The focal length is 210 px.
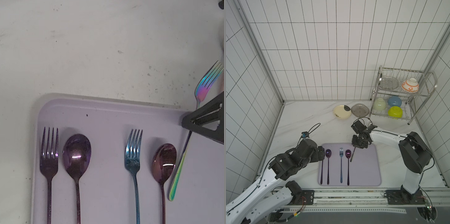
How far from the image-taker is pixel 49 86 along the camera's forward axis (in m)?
0.28

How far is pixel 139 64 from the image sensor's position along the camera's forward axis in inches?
14.44

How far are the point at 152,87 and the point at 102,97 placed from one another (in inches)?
3.65

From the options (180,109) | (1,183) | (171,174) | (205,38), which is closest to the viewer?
(1,183)

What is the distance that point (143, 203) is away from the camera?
310 millimetres

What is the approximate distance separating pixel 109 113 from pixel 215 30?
29.1cm

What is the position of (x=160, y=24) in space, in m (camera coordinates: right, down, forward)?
(0.077, -0.142, 0.411)

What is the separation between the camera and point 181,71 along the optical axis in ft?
1.34

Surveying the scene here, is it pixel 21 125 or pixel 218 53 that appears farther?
pixel 218 53

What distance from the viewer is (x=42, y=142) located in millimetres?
248

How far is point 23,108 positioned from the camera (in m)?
0.26

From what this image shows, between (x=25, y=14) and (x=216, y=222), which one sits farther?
(x=216, y=222)

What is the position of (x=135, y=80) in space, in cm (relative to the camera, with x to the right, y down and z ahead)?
(3.3, -4.6, 35.6)

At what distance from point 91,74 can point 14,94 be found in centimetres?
12.0

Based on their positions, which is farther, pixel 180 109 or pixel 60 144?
pixel 180 109

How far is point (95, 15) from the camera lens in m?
0.35

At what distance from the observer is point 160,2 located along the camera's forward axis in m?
0.42

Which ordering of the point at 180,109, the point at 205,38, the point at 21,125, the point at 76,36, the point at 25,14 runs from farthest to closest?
1. the point at 205,38
2. the point at 180,109
3. the point at 76,36
4. the point at 25,14
5. the point at 21,125

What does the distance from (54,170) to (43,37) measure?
17.9 cm

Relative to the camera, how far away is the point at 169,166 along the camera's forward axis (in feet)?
1.07

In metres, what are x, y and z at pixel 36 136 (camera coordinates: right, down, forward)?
(-0.096, 0.029, 0.248)

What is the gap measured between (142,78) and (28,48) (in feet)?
0.61

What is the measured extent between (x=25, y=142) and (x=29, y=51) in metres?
0.12
